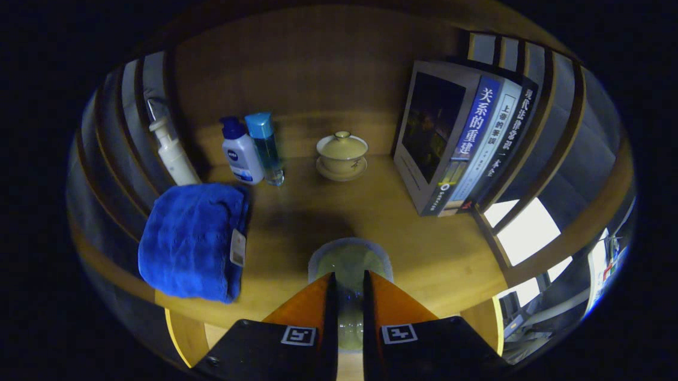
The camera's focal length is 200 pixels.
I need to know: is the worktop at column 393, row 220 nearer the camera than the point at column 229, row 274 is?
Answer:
No
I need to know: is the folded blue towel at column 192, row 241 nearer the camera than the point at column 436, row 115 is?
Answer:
Yes
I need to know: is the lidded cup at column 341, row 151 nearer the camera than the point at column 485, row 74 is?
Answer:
No
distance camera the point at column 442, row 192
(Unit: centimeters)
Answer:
24.9 cm
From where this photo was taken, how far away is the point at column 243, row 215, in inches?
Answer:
10.2 in
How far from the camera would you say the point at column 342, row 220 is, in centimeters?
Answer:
29.2 cm
